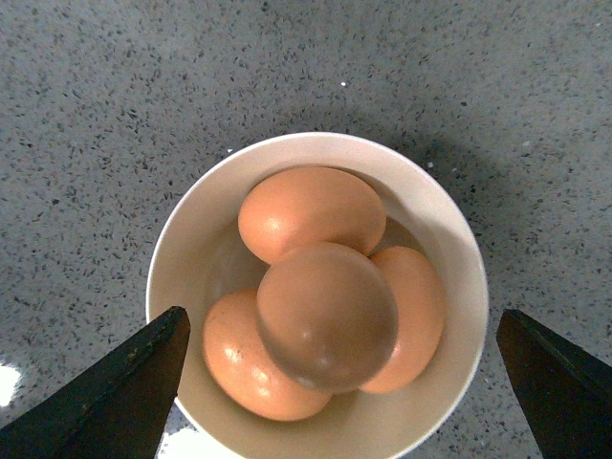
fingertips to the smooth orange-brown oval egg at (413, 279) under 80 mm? Yes.
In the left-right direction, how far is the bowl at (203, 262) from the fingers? 5.0 cm left.
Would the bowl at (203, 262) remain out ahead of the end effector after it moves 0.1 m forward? No.
